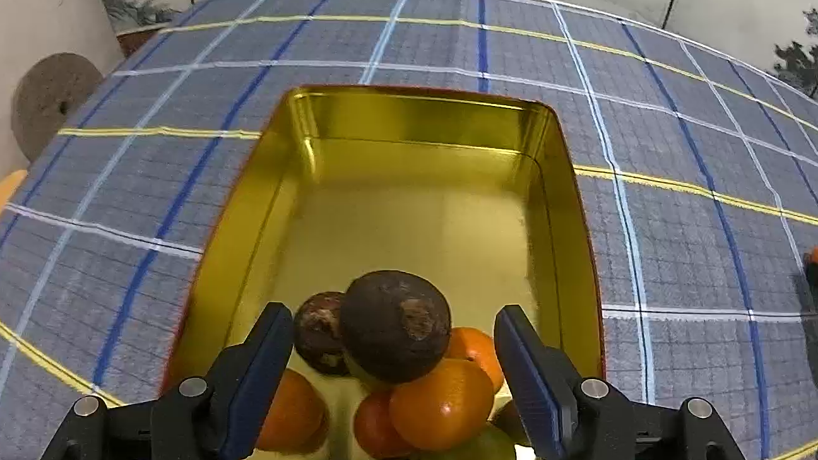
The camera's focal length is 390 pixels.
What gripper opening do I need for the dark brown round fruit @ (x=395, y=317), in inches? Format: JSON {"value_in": 1.4}
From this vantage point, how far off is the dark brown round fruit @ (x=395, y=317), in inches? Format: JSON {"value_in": 4.7}
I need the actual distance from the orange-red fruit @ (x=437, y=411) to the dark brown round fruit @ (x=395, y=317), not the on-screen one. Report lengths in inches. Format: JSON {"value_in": 1.5}
